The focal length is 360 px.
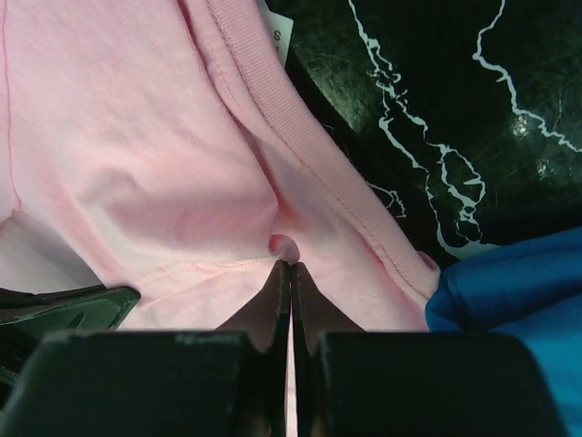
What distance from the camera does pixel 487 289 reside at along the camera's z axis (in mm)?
125

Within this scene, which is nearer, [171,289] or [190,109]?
[190,109]

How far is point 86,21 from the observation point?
0.131 m

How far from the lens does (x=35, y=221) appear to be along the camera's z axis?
0.255 meters

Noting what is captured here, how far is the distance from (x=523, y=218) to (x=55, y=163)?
22.9 cm

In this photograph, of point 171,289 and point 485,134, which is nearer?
point 485,134

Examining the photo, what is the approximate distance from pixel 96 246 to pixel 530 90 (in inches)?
9.87

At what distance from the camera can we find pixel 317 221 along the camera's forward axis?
0.501ft

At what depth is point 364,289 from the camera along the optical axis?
0.164 m

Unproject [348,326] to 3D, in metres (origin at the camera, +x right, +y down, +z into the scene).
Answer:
(0.012, 0.024, 0.081)

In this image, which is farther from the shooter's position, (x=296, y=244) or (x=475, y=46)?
(x=296, y=244)

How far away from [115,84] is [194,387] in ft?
0.489

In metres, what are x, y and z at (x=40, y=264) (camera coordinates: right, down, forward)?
(-0.215, 0.036, 0.298)

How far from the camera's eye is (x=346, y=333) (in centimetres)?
3.4

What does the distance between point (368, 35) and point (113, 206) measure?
15.9 centimetres

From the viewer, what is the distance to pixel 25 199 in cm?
23.4

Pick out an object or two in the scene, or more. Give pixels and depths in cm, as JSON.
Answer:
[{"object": "ribbed neckband", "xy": [273, 117], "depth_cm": 12.6}, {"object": "white label", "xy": [275, 32], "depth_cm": 11.4}]

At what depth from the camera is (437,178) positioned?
0.413 ft
